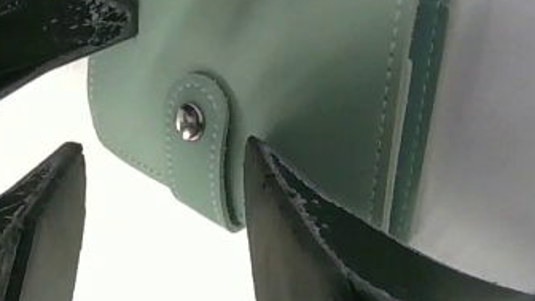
The depth at the green leather located at (300, 34) is 13.3 centimeters.
To line the gripper up with the green leather located at (300, 34), it needs to move 2.9 centimeters to the right.
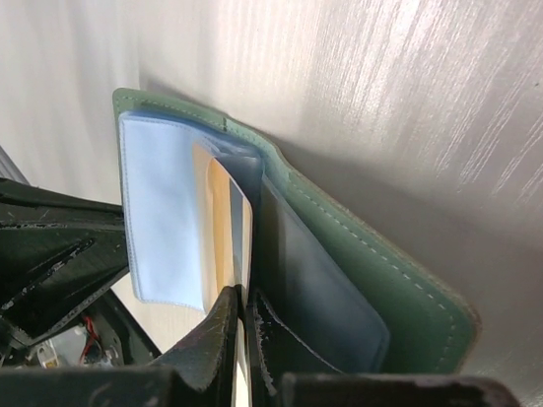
The depth at the card holder located at (429, 320) is 9.8 centimeters.
To line the gripper up with the card holder located at (429, 320), it needs to move 4.8 centimeters to the right.
